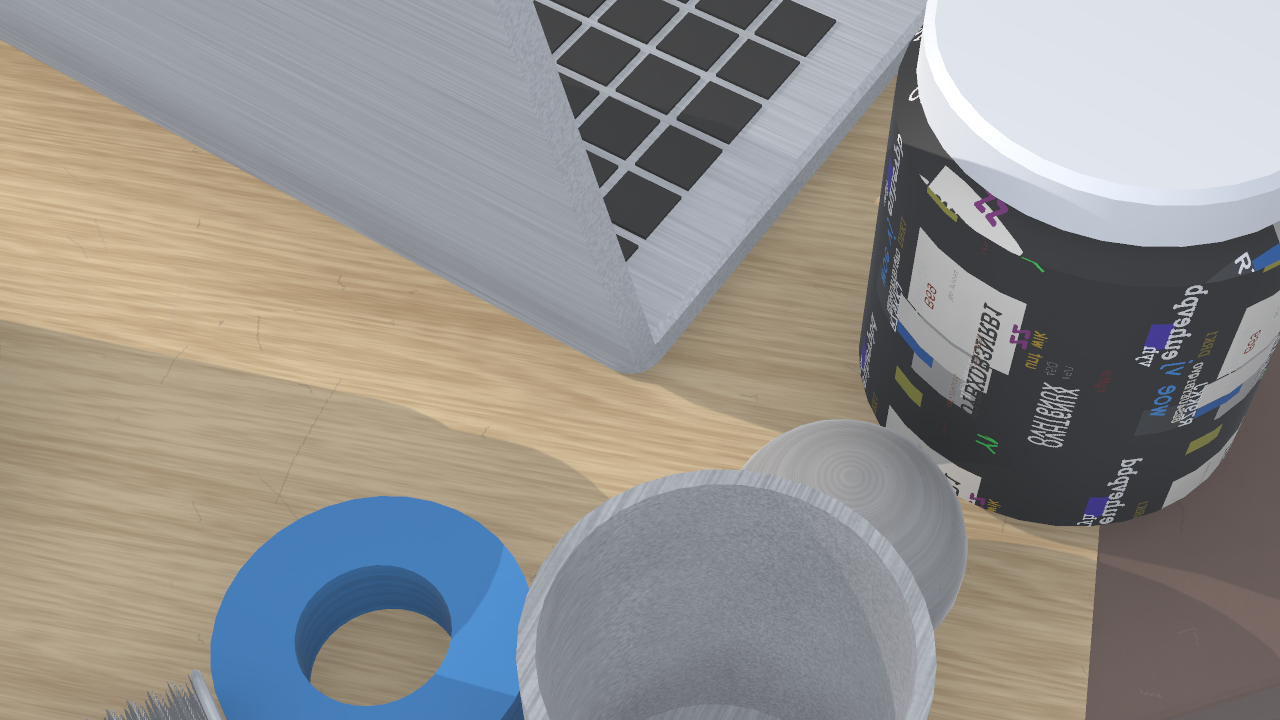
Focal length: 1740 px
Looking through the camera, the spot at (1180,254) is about 31.4 cm away.
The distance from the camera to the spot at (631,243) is 42.3 cm.
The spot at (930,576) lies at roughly 33.8 cm from the camera.
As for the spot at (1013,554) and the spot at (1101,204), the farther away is the spot at (1013,554).
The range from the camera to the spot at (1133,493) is 37.3 cm.
